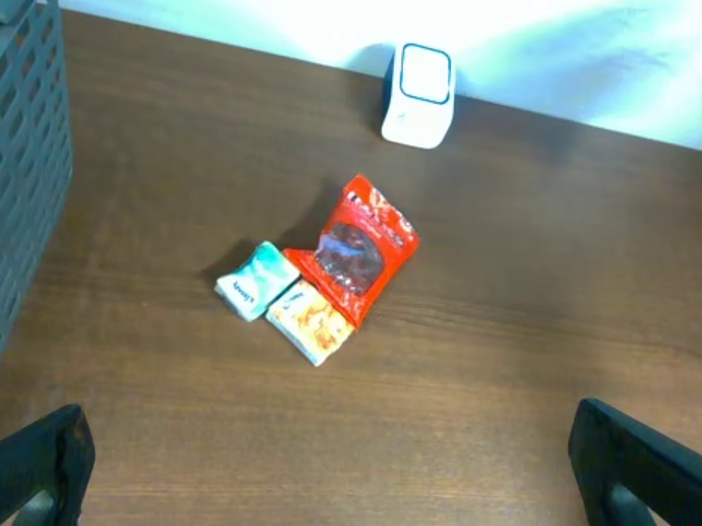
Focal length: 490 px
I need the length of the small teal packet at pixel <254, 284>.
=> 7.4 centimetres
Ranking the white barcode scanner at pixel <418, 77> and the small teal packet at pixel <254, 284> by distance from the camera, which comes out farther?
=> the white barcode scanner
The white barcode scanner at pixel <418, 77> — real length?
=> 13.6 centimetres
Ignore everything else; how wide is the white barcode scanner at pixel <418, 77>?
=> 9.4 centimetres
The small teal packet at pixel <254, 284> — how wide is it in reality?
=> 4.7 centimetres
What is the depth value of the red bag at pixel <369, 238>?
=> 54.5 centimetres
